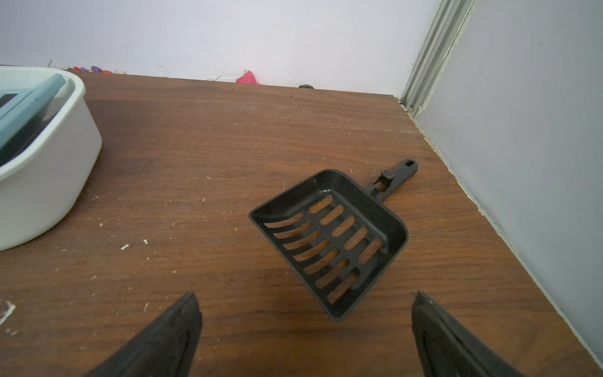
How far do you reckon the spot at pixel x=279, y=320 is from the spot at pixel x=554, y=82 in cm?
37.9 centimetres
How far back from the lens is the spot at pixel x=279, y=320 in cm?
16.2 centimetres
Where along the depth axis is the spot at pixel x=554, y=82, counting from the camera in cm?
24.7 centimetres
Is the spot at pixel x=52, y=367 farther from the camera than the spot at pixel x=486, y=236, or is it the other way around?
The spot at pixel x=486, y=236
What depth does the camera see the spot at pixel x=113, y=220 at in cm?
19.4 centimetres
Which of the two, the spot at pixel x=131, y=162 or the spot at pixel x=228, y=330, is further from the camera?
The spot at pixel x=131, y=162
